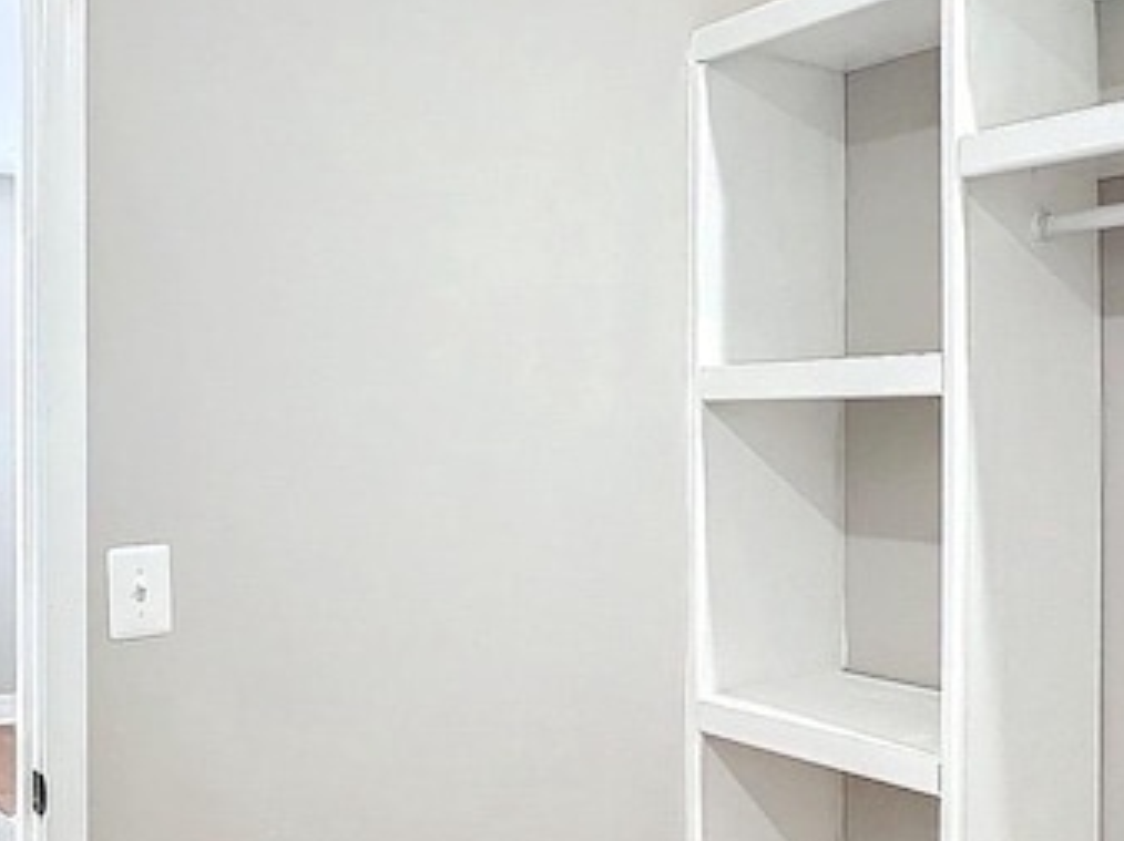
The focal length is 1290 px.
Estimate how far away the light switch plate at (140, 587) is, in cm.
178.0
